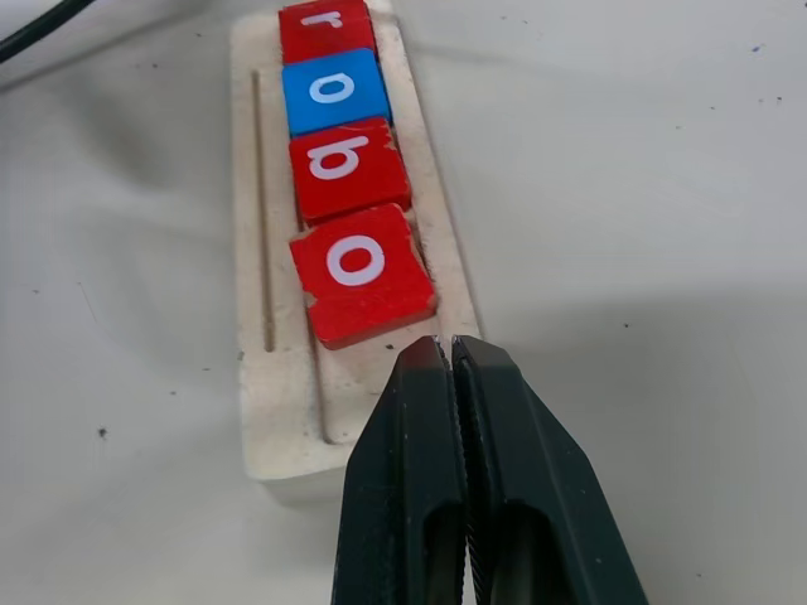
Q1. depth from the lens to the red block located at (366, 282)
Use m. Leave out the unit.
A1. 0.124

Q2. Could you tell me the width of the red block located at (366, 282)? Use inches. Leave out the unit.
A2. 1.2

